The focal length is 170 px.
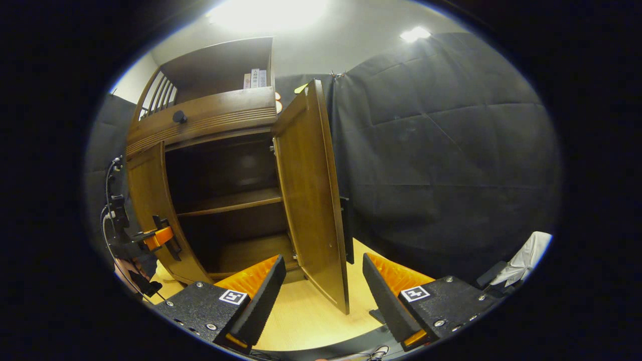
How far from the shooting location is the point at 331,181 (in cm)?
17.7

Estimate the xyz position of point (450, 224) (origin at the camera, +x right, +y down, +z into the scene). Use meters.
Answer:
(0.539, 0.193, 0.494)

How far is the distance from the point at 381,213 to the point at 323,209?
713 mm

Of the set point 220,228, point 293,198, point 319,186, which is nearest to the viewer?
point 319,186

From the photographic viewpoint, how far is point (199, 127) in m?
0.31

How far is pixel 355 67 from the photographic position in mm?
909

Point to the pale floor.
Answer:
(310, 321)

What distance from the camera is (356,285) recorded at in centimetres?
42.5

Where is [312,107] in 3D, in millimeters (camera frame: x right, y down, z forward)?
(-12, -108, 174)

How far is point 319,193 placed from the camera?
209 millimetres

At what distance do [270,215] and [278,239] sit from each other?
5.95 inches

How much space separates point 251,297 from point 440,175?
72.8 centimetres

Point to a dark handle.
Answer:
[347,230]

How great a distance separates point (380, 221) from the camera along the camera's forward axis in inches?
32.92

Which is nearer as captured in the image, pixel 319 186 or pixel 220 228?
pixel 319 186

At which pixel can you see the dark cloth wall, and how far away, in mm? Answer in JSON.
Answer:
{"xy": [441, 150], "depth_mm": 523}

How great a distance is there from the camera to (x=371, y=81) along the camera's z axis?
804mm

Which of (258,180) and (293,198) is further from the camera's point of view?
(258,180)

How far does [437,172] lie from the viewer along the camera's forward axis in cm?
55.0

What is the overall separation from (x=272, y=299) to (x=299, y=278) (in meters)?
0.51
